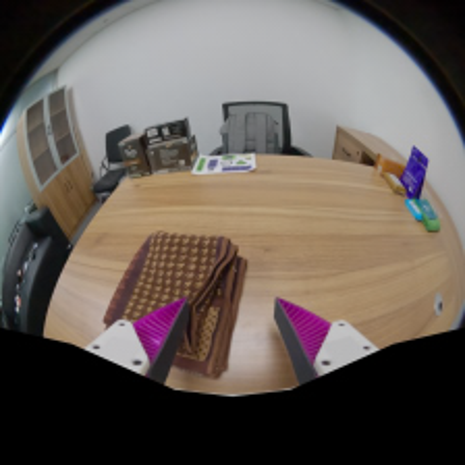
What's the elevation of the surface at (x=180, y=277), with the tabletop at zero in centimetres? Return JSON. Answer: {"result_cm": 4.0}
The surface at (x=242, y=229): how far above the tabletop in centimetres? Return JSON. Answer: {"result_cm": 0.0}
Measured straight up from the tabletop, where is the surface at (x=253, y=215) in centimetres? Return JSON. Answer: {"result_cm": 0.0}
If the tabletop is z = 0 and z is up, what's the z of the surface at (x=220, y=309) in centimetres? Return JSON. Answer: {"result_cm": 2.0}
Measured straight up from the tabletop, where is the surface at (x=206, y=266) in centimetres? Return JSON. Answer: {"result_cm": 4.1}
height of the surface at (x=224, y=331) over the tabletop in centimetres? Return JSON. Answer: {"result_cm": 1.7}
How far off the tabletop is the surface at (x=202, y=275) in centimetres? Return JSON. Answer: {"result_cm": 4.0}
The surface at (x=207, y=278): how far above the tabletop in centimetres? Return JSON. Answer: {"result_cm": 4.3}
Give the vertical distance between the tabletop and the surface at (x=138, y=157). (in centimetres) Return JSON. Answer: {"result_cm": 7.7}
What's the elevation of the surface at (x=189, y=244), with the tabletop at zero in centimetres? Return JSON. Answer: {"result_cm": 5.0}
